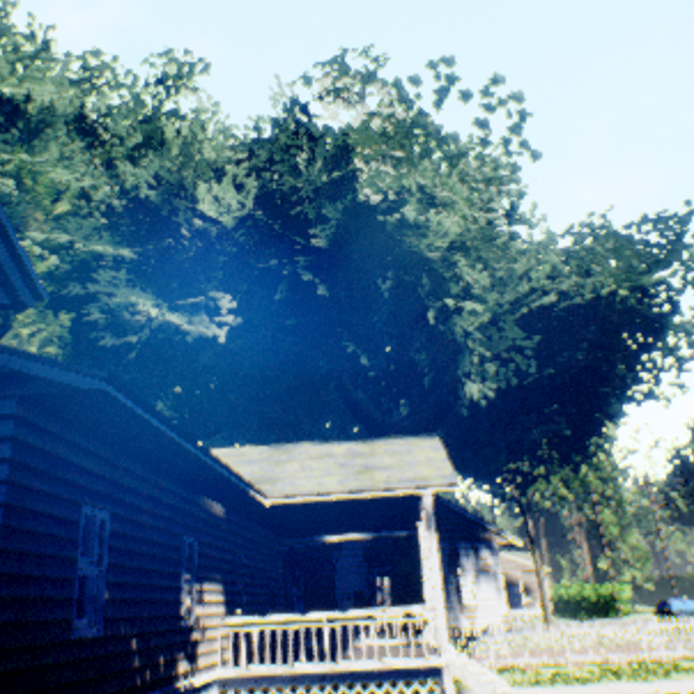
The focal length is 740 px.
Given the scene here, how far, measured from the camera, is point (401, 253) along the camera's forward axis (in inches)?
945

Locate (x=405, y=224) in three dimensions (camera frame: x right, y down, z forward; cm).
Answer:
(182, -401, 2312)

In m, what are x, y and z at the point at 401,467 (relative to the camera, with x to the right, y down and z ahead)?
(1.29, 2.85, 19.04)

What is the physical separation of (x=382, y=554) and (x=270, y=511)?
13.3 metres

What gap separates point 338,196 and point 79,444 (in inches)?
686

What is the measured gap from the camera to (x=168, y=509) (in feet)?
46.2

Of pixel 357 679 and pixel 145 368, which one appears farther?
pixel 145 368

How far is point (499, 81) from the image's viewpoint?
26.4 meters

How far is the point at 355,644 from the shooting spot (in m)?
26.3

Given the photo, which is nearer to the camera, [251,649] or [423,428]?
[251,649]

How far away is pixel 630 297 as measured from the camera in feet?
78.0

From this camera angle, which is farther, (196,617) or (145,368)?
(145,368)

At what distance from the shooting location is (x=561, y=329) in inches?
1080

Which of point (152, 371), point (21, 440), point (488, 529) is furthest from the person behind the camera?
point (488, 529)

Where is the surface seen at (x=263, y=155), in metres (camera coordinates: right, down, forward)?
(-3.16, -7.26, 26.60)

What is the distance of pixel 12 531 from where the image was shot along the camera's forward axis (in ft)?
27.1

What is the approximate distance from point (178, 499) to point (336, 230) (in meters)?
12.8

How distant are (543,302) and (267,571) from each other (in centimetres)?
1221

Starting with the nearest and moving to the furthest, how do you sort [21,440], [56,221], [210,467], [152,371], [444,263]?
[21,440], [210,467], [444,263], [56,221], [152,371]

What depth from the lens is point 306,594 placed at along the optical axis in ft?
103

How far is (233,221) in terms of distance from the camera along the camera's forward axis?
2482 centimetres

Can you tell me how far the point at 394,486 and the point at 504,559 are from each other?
2606 inches

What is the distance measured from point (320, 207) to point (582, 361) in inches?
405
